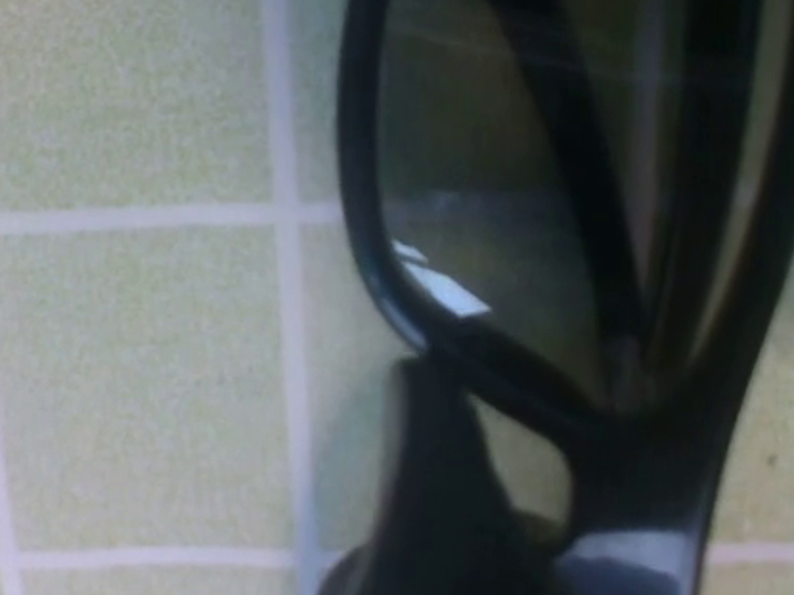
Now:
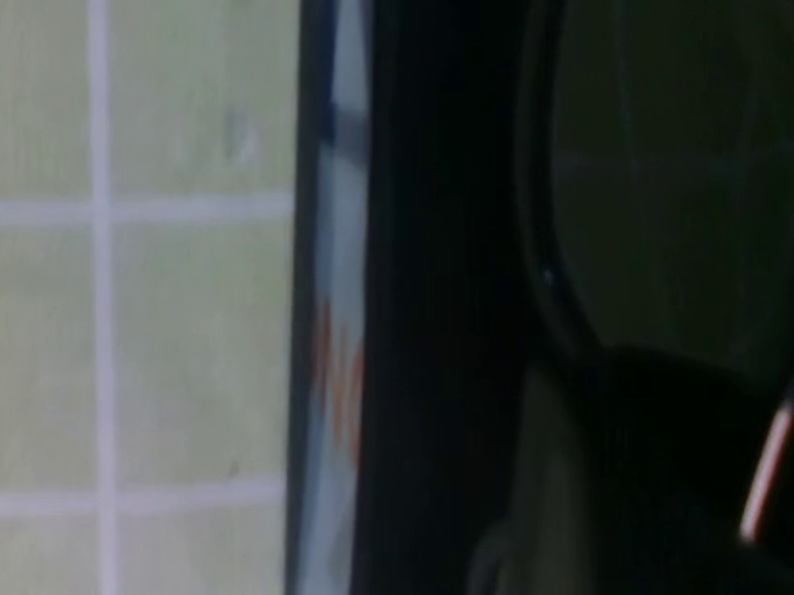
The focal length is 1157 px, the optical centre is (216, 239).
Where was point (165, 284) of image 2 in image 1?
out of view
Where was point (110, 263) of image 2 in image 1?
out of view
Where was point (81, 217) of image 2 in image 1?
out of view
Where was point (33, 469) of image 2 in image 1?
out of view
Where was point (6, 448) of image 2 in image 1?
out of view
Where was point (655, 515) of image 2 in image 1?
on the gripper
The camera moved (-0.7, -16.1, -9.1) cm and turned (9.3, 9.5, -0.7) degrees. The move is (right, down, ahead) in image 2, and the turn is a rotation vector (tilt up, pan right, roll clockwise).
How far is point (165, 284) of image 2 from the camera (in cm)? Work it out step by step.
In image 1: out of view, so can't triangulate
Depth by eye ~ 19.1 cm
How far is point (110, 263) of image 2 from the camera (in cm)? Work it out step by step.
In image 1: out of view, so can't triangulate
Depth by eye ~ 18.9 cm
